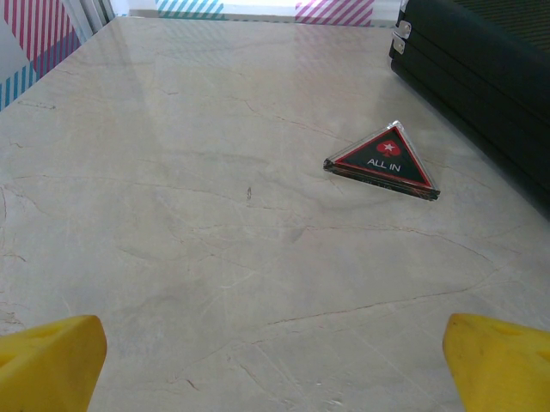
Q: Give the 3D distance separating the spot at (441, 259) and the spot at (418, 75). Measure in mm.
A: The distance is about 153 mm.
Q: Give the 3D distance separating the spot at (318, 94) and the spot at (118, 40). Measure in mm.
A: The distance is about 238 mm.
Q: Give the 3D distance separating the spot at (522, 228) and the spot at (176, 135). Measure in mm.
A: The distance is about 225 mm.
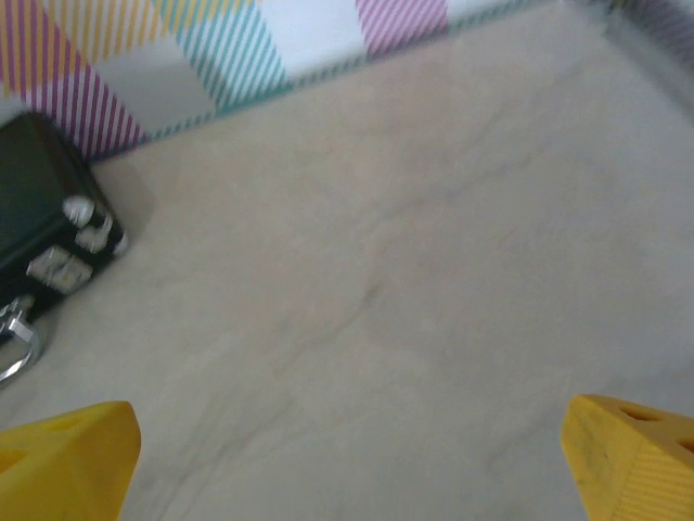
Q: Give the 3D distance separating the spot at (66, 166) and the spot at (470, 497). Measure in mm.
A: The distance is about 396 mm.
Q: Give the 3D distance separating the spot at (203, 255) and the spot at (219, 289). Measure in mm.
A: The distance is about 40 mm.
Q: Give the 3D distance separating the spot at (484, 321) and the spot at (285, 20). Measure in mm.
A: The distance is about 341 mm.
